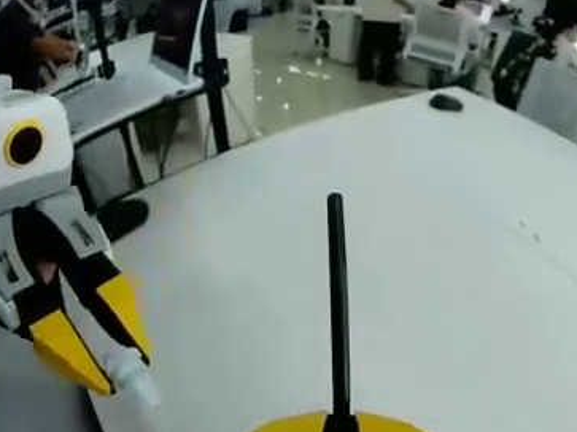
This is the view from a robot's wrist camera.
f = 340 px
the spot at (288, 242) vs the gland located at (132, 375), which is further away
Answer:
spot at (288, 242)
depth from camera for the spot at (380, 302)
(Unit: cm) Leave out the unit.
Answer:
35.3
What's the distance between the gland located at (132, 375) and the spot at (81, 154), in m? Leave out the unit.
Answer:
1.622
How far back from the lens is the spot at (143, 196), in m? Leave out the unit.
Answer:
0.539
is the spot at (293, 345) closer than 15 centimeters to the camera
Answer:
No.
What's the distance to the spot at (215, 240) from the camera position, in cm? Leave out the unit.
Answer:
44.5
